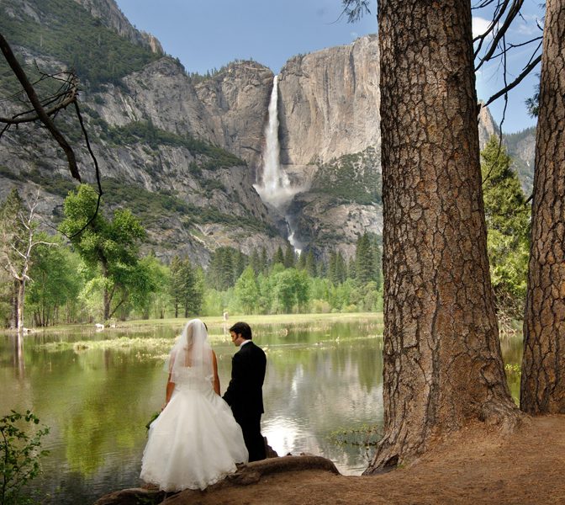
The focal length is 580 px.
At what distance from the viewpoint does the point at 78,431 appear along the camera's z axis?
11.6 meters

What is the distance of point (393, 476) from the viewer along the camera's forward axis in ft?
14.4

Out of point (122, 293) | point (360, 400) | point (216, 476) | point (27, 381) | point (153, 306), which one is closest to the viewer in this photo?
point (216, 476)

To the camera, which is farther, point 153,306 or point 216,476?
point 153,306

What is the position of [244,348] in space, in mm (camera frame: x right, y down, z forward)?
(-402, 1004, 6090)

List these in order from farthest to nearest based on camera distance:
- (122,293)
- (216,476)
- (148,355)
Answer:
(122,293)
(148,355)
(216,476)

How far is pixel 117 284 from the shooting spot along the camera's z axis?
4628cm

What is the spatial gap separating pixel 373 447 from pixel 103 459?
15.1 feet

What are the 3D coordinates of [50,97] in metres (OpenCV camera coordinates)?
(-1.63, -1.09, 4.05)

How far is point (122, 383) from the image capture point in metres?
17.5

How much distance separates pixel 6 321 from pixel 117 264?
2045 centimetres

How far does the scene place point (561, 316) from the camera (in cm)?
551

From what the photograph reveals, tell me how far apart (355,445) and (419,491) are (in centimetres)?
672

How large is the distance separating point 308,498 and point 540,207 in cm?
368

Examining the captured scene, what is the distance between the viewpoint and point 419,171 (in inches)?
205

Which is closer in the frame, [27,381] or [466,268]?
[466,268]

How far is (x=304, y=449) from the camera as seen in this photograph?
1008cm

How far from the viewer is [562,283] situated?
5527mm

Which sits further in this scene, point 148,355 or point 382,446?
point 148,355

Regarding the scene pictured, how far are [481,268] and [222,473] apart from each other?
112 inches

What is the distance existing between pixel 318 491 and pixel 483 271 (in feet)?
7.86

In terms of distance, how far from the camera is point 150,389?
16.3 metres

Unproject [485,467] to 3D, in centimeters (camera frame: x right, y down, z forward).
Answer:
(149, 158, 425)
